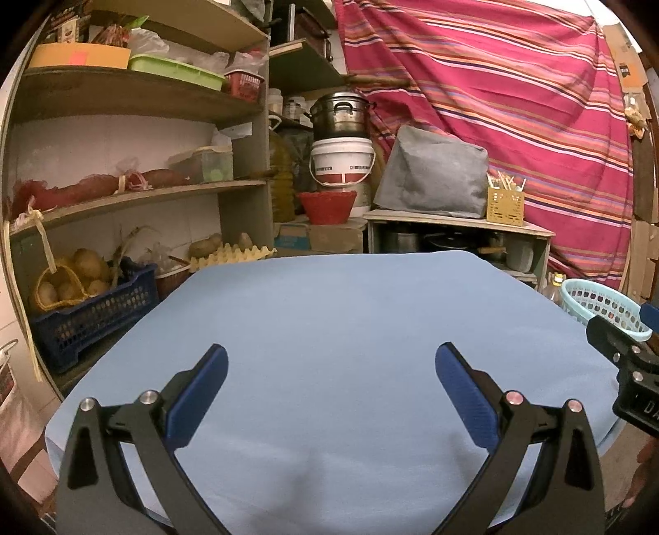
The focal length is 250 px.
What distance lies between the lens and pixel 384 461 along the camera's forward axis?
14.3cm

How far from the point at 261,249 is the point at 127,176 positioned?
1.941ft

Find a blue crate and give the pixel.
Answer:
[91, 317]

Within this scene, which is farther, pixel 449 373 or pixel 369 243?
pixel 369 243

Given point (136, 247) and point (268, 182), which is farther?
point (268, 182)

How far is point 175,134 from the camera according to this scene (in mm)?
692

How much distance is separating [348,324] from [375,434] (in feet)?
0.575

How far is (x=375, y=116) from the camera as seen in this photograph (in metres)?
1.160

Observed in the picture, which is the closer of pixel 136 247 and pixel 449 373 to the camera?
pixel 449 373

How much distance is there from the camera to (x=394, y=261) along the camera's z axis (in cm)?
57.6

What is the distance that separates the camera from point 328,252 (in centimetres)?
90.4

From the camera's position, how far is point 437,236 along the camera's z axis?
3.254 feet

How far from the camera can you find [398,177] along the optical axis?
3.375ft

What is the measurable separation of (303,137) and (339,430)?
4.276ft

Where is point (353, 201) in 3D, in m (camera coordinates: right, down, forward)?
(0.090, -0.268, 0.966)

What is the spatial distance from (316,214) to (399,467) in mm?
890

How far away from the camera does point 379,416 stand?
18.7cm

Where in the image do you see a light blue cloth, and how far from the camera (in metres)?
(330, 321), 0.343 metres

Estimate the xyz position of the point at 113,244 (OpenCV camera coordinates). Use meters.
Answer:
(-0.649, -0.078, 0.548)
